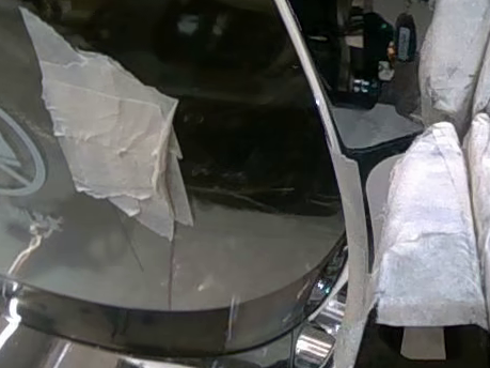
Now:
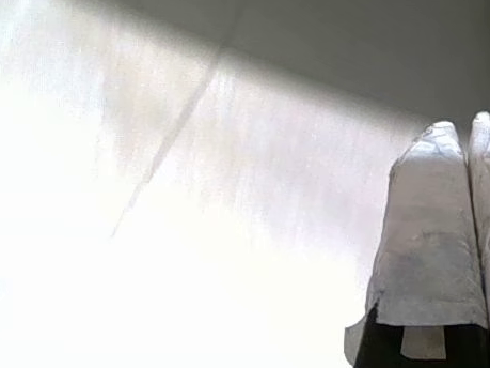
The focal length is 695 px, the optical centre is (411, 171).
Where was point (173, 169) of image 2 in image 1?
out of view
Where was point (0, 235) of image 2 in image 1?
out of view
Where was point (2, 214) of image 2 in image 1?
out of view
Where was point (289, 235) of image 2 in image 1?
out of view
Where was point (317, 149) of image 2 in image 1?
out of view
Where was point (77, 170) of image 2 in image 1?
out of view
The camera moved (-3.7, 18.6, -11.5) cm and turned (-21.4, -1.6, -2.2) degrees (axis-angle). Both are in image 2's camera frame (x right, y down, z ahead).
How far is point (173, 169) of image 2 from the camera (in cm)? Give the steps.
In image 1: out of view, so can't triangulate
Estimated depth: about 78.5 cm
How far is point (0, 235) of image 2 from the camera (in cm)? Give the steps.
In image 1: out of view, so can't triangulate
Estimated depth: about 75.9 cm
